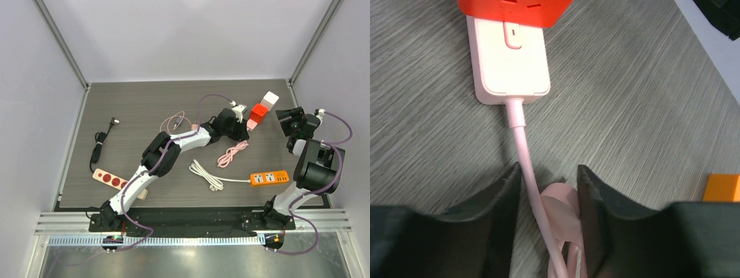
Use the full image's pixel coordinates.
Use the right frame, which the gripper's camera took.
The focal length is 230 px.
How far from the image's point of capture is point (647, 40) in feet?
0.801

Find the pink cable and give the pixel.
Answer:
(521,145)

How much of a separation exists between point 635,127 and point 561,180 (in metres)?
0.097

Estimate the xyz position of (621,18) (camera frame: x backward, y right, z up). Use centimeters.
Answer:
(-22.8, 6.7, 12.3)

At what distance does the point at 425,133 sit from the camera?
0.435 ft

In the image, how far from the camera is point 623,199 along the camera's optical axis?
0.287ft

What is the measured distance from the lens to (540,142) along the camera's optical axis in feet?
0.552

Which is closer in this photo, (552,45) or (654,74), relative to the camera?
(552,45)

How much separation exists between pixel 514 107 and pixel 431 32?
2.77 inches

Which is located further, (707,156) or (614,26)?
(707,156)

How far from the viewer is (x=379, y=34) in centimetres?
12.7

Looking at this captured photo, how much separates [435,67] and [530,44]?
0.199 feet

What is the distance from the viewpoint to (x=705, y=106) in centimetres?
28.7

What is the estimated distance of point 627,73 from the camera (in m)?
0.222

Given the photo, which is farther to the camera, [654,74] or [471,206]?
[654,74]

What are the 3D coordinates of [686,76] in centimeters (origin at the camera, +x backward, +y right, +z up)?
(-27.5, 16.0, 7.7)

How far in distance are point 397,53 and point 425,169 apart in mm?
69

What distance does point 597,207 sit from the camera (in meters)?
0.080
